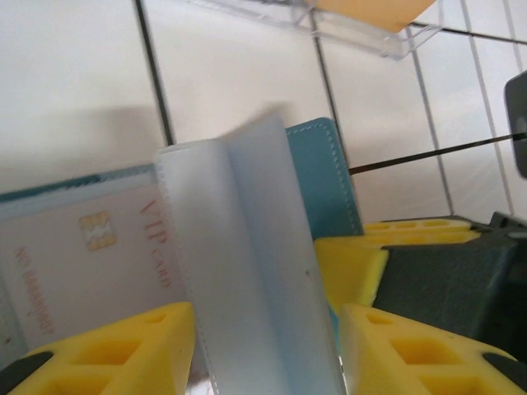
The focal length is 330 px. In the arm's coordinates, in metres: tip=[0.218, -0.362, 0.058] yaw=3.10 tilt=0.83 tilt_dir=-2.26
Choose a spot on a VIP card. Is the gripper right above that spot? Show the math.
VIP card: pixel (86, 256)
Where the gripper would land: (251, 313)
Error right in the picture: about -0.044 m
Error up in the picture: about 0.017 m
Picture right, in the arm's axes = (cos(yaw), sin(yaw)) = (cos(3.10), sin(3.10)) = (-0.999, 0.042)
Picture up, in the arm's axes = (-sin(yaw), cos(yaw)) = (-0.042, -0.999)
Move = error right * picture right + error up * picture up = -0.044 * (-0.999, 0.042) + 0.017 * (-0.042, -0.999) = (0.043, -0.019) m
Target = tip + move = (0.218, -0.362) + (0.043, -0.019) = (0.261, -0.381) m
Distance to move = sqrt(0.043^2 + (-0.019)^2) = 0.047 m
Lined up (within 0.02 m)? 0.047 >= 0.02, so no
